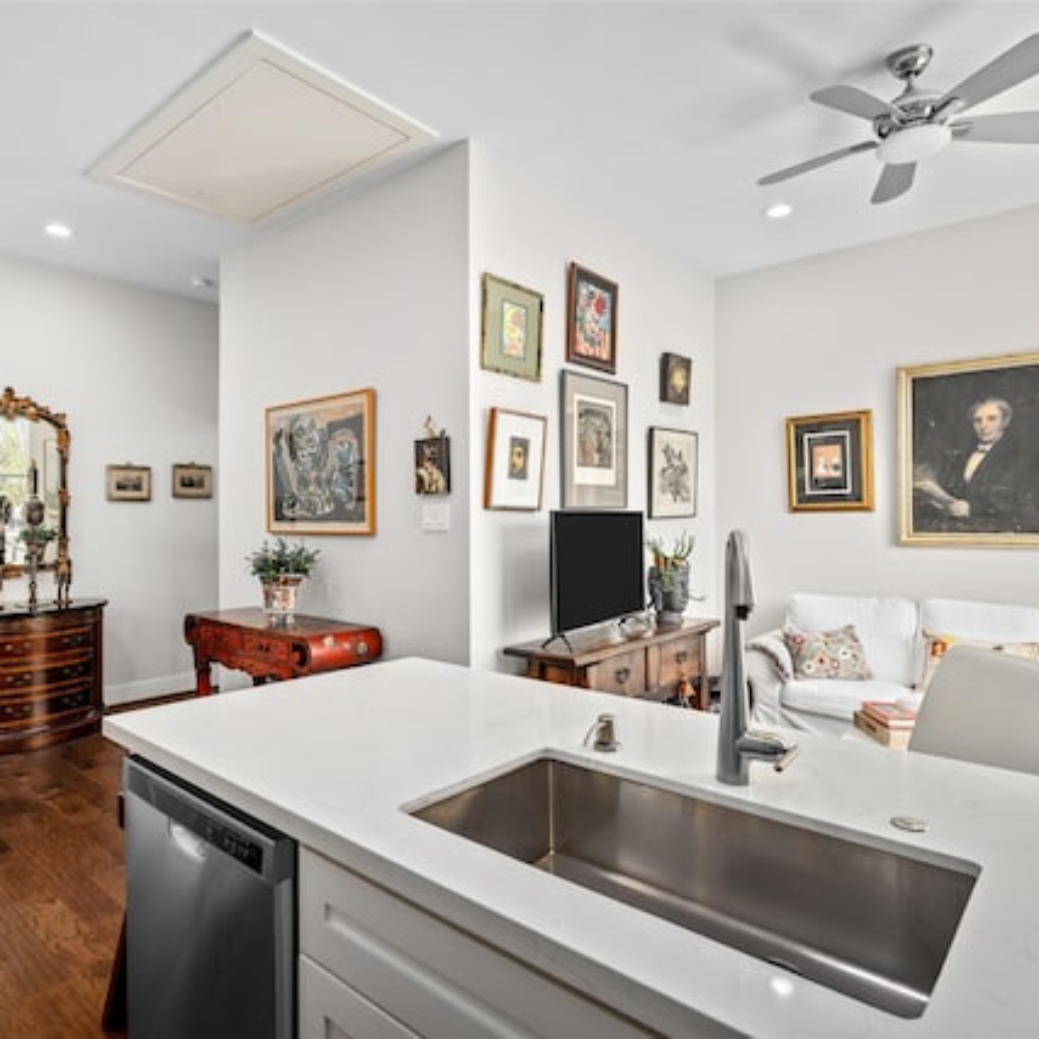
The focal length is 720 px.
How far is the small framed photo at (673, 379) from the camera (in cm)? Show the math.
Opposite edges: (676, 353), (674, 405)
True span ≈ 31.3 cm
Apparent span = √((676 - 674)² + (405 - 353)²) = 52 px
Depth = focal length × true span / apparent span = 720 × 31.3 / 52 = 433.4 cm
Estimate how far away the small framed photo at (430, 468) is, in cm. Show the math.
Opposite edges: (431, 435), (433, 496)
True span ≈ 25.8 cm
Apparent span = √((433 - 431)² + (496 - 435)²) = 61 px
Depth = focal length × true span / apparent span = 720 × 25.8 / 61 = 304.5 cm
